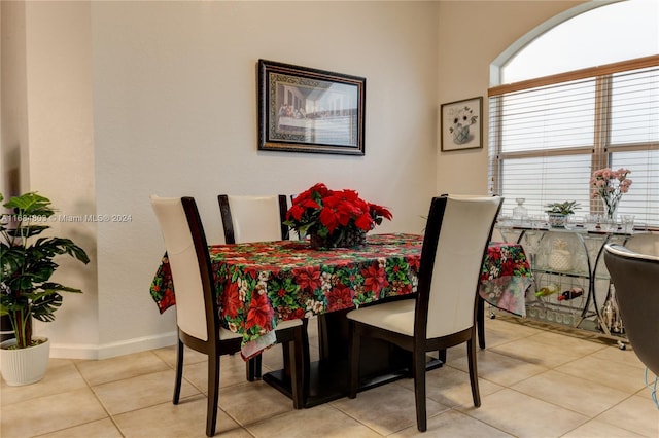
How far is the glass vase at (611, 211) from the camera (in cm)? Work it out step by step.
Opposite edges: (601, 198), (616, 220)
Real span ≈ 18.8 cm
Span in the image = √((616 - 601)² + (220 - 198)²) = 27 px
Focal length ≈ 470 px
Depth = focal length · real span / span in the image = 470 · 18.8 / 27 = 327.3 cm
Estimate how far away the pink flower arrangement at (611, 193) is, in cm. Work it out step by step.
Opposite edges: (611, 168), (611, 218)
Real span ≈ 35.6 cm
Span in the image = 218 - 168 = 50 px
Depth = focal length · real span / span in the image = 470 · 35.6 / 50 = 334.6 cm
